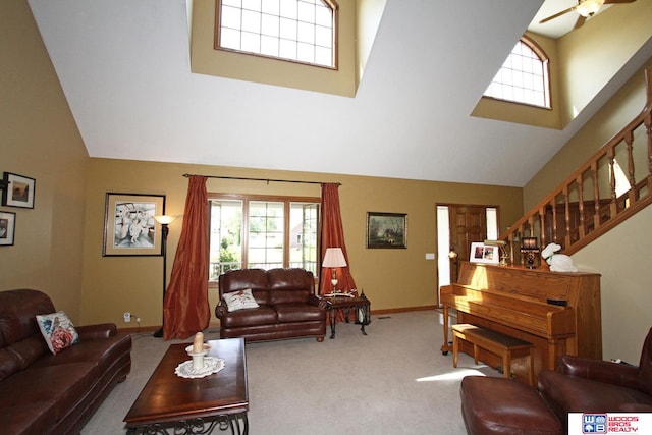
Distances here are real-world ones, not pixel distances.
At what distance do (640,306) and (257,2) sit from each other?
17.8 feet

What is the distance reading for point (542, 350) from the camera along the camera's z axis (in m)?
2.96

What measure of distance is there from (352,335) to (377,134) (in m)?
3.11

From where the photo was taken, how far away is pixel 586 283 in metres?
2.70

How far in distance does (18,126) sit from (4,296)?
5.55 feet

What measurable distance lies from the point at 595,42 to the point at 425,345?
5.68 m

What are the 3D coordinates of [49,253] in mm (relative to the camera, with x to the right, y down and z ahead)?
(-3249, 419, 3621)

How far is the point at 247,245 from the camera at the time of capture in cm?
514

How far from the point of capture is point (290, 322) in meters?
4.11

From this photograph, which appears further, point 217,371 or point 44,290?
point 44,290

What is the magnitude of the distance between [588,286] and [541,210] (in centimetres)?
106

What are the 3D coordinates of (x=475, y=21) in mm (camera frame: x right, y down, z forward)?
(1822, -2388, 3764)

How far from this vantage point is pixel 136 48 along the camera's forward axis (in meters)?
3.48

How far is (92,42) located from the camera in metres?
3.39

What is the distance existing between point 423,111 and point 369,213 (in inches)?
78.5

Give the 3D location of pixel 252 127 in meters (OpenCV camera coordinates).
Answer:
(-1.08, -1.31, 4.51)

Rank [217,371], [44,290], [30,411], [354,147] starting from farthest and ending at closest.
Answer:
1. [354,147]
2. [44,290]
3. [217,371]
4. [30,411]

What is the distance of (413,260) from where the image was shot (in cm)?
601

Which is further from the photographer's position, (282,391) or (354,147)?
(354,147)

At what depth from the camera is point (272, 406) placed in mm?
2576

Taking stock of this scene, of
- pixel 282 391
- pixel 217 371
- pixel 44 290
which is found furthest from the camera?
pixel 44 290

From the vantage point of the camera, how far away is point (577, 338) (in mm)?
2629

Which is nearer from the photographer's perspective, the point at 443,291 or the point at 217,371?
the point at 217,371
